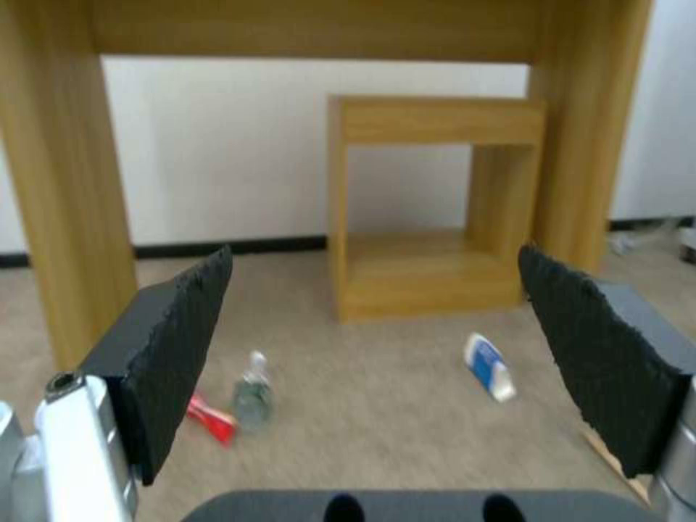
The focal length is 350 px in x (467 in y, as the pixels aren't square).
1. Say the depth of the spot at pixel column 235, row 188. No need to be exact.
roughly 1.35 metres
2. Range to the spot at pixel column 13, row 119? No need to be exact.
roughly 0.65 metres
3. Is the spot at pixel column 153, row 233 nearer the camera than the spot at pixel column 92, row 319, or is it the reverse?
the spot at pixel column 92, row 319
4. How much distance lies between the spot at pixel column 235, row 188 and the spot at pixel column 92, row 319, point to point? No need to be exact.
roughly 0.61 metres
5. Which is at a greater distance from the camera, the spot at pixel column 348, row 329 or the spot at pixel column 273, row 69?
the spot at pixel column 273, row 69
